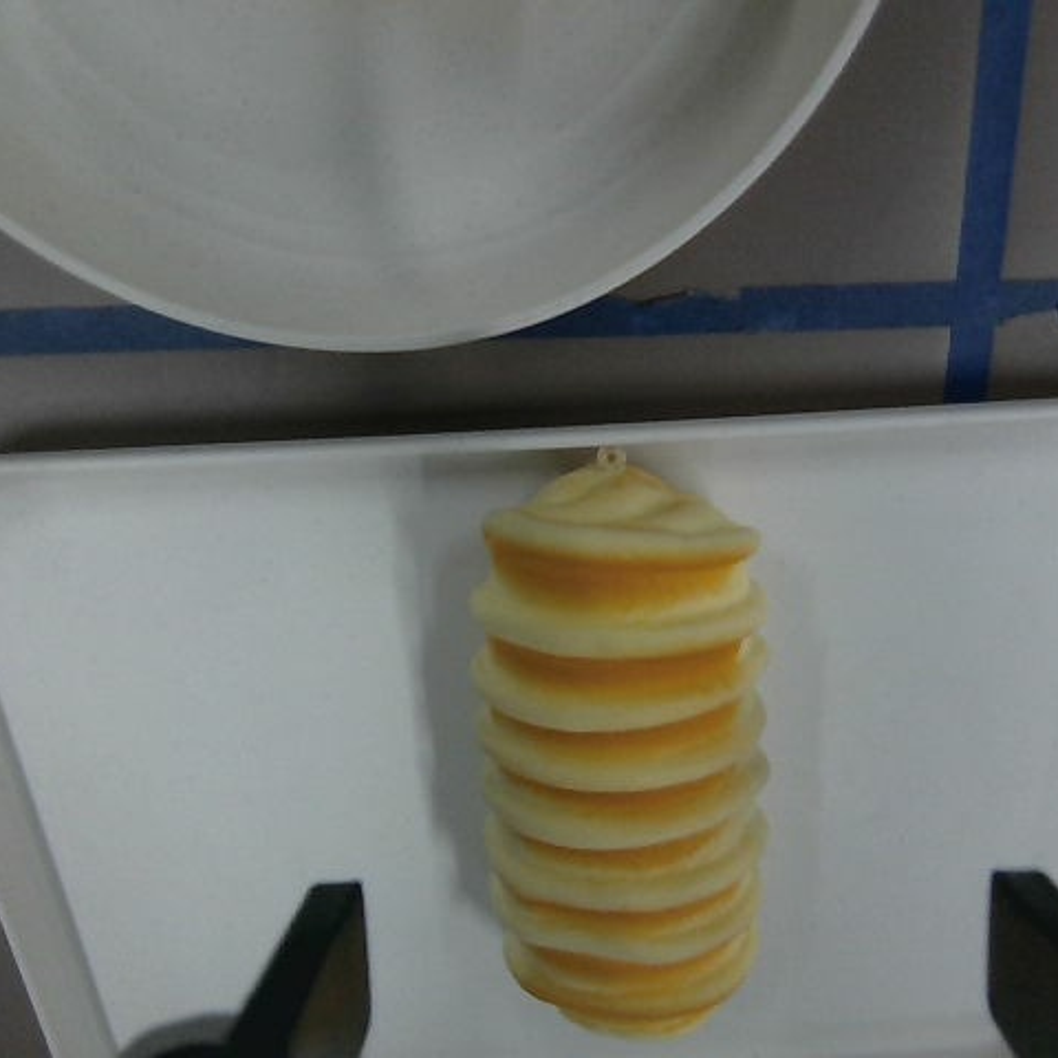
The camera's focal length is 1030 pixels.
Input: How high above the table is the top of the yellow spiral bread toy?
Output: Its top is 4.5 cm up.
